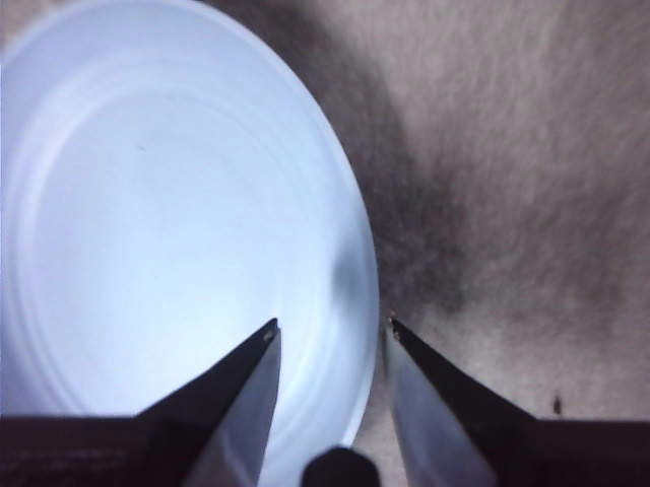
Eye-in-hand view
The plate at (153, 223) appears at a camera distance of 178 mm.
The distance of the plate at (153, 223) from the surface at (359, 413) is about 105 mm.
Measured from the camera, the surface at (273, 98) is 154 mm away.
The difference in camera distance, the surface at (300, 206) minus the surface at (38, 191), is -40 mm.
